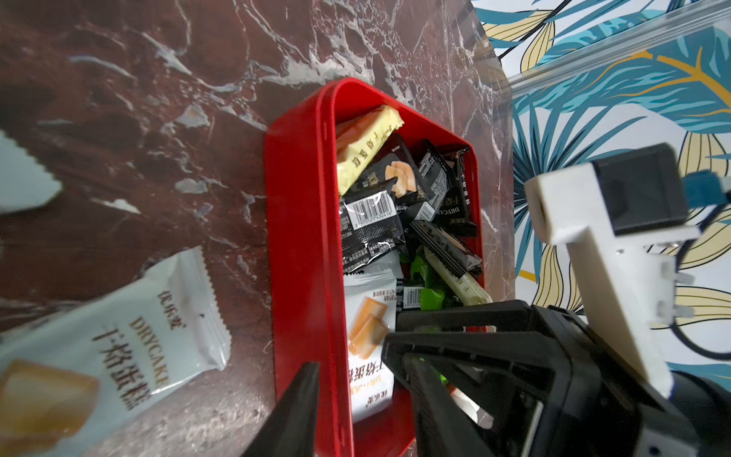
Prompt: Move the end effector until it points at the red storage box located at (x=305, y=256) — how far in each direction, sideways and vertical, in centimeters? Positive means left and down.
Response: (+3, -2)

Prompt: How far away from the fingertips is the black packet located at (x=371, y=230), in centimeters?
Response: 7

Prompt: How far must you still advance to be level with the red storage box, in centimeters?
Response: 4

